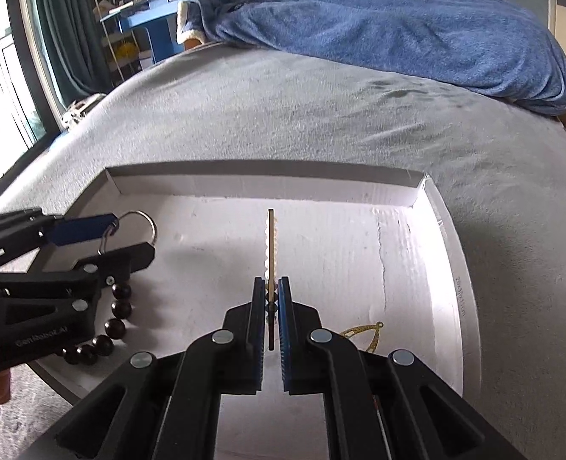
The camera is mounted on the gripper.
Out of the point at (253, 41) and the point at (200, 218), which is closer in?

point at (200, 218)

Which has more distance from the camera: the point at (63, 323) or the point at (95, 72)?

point at (95, 72)

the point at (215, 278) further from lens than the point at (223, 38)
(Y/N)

N

